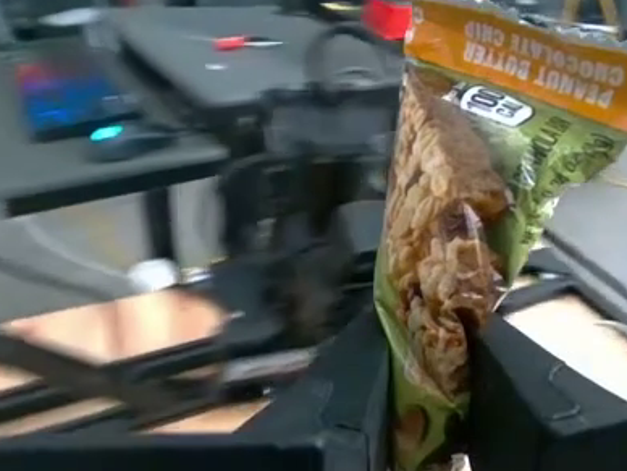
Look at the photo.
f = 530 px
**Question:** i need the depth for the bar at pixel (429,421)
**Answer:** 8.6 centimetres

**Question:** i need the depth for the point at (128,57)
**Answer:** 116.9 centimetres

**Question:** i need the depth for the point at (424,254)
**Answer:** 8.9 centimetres

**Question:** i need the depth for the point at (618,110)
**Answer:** 7.7 centimetres

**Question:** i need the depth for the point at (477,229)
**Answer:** 8.6 centimetres

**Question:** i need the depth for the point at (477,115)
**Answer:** 9.3 centimetres

